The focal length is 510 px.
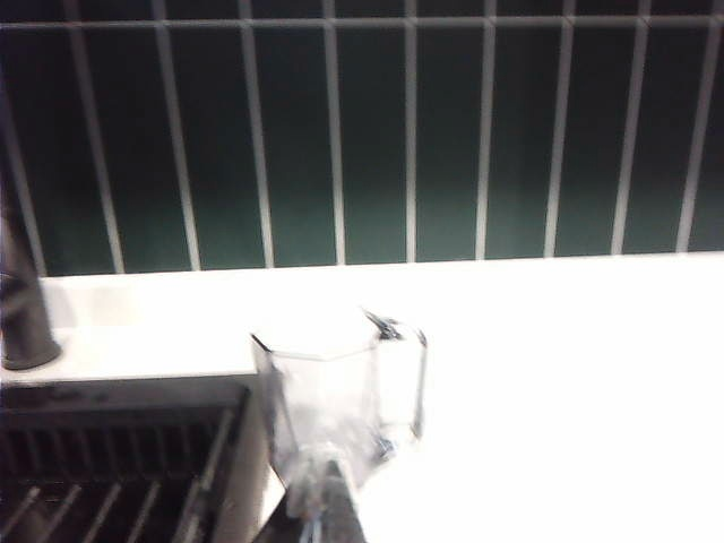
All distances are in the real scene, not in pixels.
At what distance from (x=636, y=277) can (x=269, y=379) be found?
45.3cm

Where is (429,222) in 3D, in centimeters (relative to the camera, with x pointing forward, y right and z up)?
(55.2, 6.5, 5.1)

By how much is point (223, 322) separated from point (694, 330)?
0.489 m

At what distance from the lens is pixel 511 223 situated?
55.9 centimetres

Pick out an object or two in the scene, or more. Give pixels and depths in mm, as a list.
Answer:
- mug (341, 390): 290 mm

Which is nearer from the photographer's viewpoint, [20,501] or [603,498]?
[603,498]

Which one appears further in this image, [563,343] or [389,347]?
[563,343]

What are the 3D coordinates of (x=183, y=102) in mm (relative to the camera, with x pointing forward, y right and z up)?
(497, -177, 161)

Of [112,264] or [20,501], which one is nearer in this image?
[20,501]

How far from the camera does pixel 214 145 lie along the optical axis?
511mm

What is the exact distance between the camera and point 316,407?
290mm

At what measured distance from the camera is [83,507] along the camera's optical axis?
39.7 cm

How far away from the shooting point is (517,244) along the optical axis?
0.567 metres

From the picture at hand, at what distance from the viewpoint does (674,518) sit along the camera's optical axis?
0.294 metres

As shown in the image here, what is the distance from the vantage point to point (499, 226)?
56.0cm

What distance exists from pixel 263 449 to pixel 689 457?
0.286m

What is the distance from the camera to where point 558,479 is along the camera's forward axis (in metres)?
0.327

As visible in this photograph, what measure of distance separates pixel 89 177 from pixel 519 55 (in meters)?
0.440
